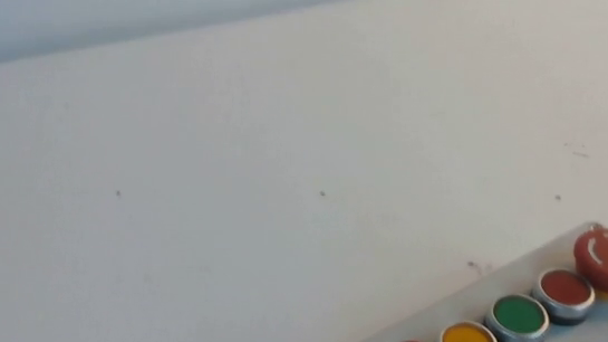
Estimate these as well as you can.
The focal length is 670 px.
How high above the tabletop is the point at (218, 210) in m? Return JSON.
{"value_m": 0.000}
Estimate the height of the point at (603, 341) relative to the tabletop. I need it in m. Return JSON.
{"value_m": 0.066}
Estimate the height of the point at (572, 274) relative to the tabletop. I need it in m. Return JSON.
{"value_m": 0.076}
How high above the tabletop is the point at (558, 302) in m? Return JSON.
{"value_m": 0.077}
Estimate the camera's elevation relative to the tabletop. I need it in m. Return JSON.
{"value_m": 0.344}
